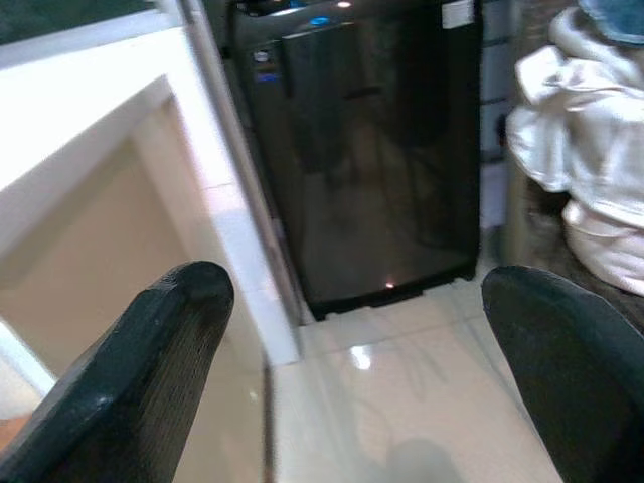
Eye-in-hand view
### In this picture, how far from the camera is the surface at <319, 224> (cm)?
109.7 cm.

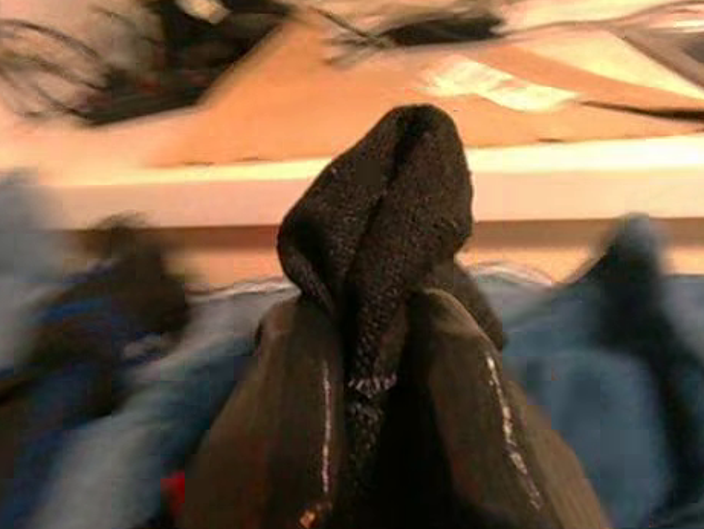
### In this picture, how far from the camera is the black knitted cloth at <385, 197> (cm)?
9.2 cm.

